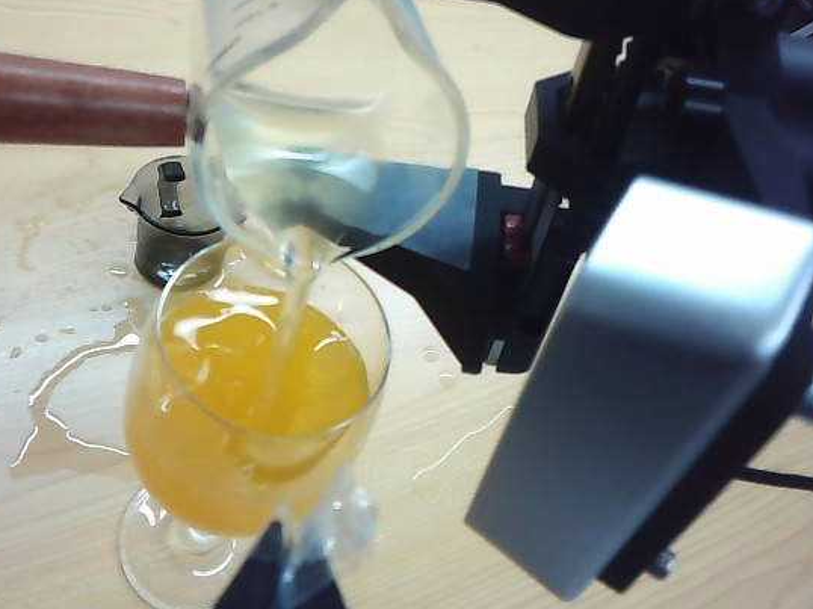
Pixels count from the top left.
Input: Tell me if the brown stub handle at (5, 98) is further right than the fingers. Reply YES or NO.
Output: NO
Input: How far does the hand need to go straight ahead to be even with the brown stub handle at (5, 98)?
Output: 7.1 cm ahead.
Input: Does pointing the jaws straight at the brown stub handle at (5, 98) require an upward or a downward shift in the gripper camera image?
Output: Go up to aim at the brown stub handle at (5, 98).
